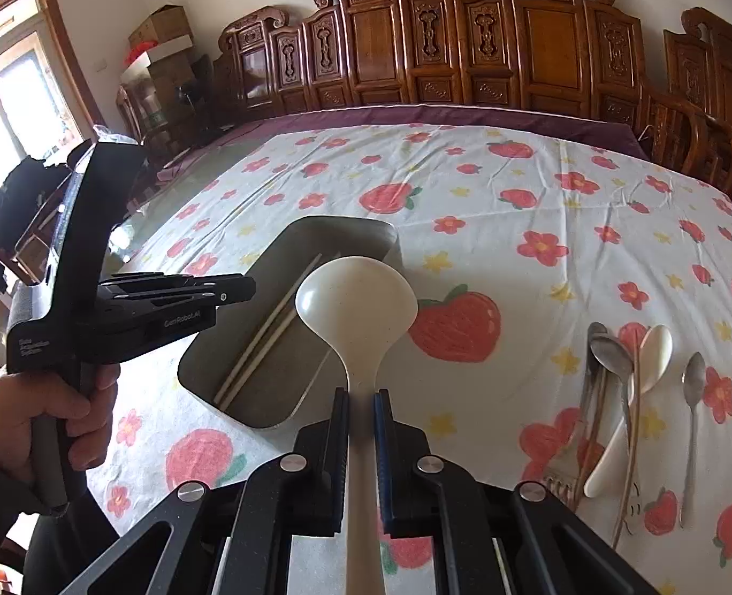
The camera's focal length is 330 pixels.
Which one is more distant from the lens: pixel 166,390 or pixel 152,215?
Answer: pixel 152,215
Of pixel 556,309 and pixel 535,170, is the latter farther from the camera? Write 1 for yes and 0 for no.
Answer: 1
closest to cam between pixel 471,460 and pixel 191,135?
Answer: pixel 471,460
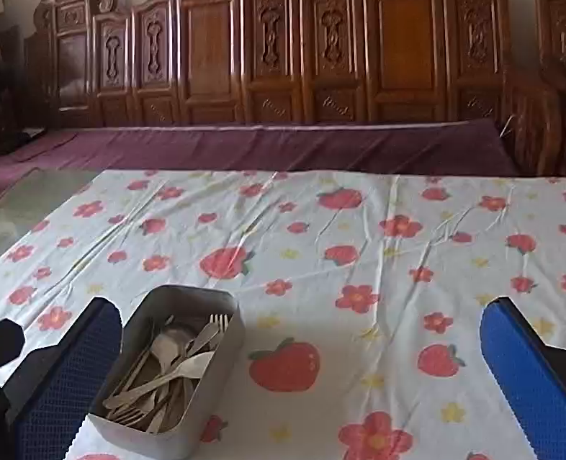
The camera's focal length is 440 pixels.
Which one is more distant from the lens: pixel 47,107 or pixel 128,136?
Answer: pixel 47,107
Of pixel 464,89 and pixel 369,451, is the latter farther from the camera? Write 1 for yes and 0 for no.
Answer: 0
closest to cam between pixel 356,417 and pixel 358,46?
Answer: pixel 356,417
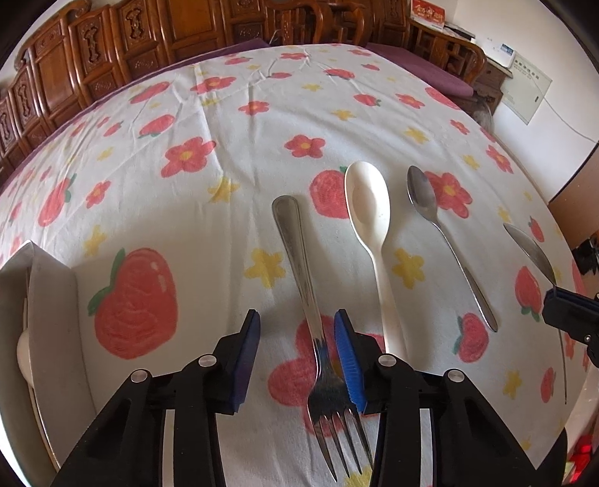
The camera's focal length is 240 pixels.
Which one is more distant from the lens: pixel 329,107 or pixel 217,144?
Answer: pixel 329,107
Of pixel 262,156 and pixel 350,433, is the latter farther from the camera? Write 1 for yes and 0 for no.
Answer: 0
closest to cam between pixel 459,324 and pixel 264,448?
Answer: pixel 264,448
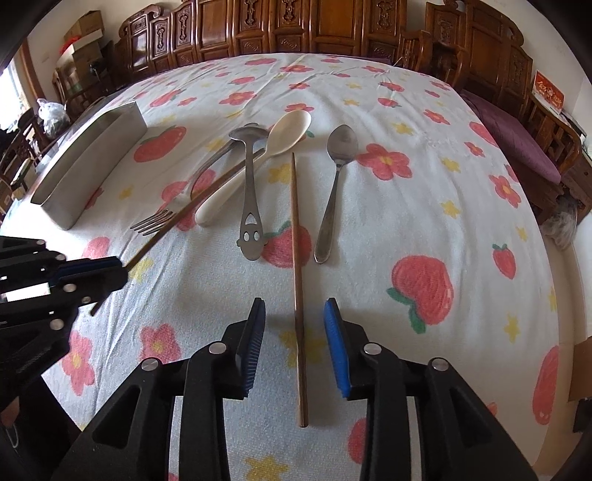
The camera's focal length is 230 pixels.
Which one is more distant from the lens: pixel 174,366 or pixel 129,272?
Answer: pixel 129,272
Of pixel 387,345 and pixel 221,194, is the latter farther from the camera? Write 1 for yes and 0 for no.
Answer: 1
